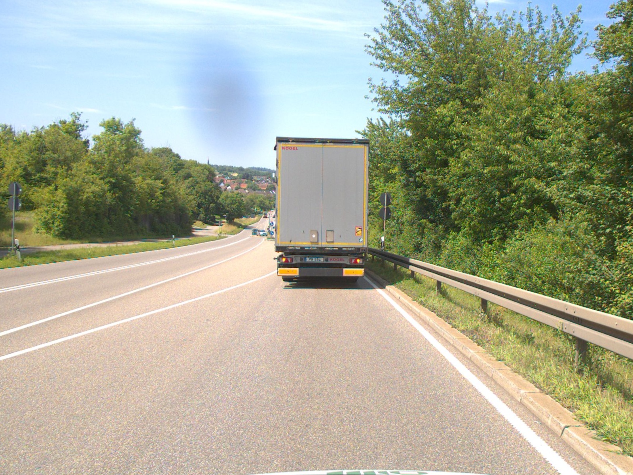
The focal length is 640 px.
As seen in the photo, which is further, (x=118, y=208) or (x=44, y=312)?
(x=118, y=208)

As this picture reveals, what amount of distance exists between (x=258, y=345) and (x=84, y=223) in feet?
183

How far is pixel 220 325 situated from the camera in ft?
34.3

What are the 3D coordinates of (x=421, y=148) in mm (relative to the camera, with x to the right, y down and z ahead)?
(4910, -3993, 29799)

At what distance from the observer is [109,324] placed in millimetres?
10601

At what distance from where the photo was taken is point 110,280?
19.6 metres

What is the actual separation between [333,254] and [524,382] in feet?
48.8

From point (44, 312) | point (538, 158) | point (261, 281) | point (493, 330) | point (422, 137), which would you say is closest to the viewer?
point (493, 330)

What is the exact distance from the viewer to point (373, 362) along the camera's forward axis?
758cm

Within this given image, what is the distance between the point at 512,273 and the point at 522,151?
9.87 feet

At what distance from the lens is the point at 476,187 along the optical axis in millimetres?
19399

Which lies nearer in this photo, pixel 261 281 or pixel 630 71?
pixel 630 71

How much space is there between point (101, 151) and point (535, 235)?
5885cm

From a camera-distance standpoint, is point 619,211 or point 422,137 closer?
point 619,211

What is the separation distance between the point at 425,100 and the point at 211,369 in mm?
18545

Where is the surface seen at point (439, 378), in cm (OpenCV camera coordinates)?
(133, 145, 683)

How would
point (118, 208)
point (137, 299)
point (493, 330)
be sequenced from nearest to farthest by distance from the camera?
point (493, 330), point (137, 299), point (118, 208)

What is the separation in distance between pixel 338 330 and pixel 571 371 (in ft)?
14.3

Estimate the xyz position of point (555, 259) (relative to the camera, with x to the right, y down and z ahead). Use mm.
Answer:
(5101, 436, 13421)

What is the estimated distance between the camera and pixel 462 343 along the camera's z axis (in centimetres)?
859

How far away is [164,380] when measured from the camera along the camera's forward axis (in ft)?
21.8

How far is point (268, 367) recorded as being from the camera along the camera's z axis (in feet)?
24.2

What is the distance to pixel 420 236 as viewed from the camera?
3060cm
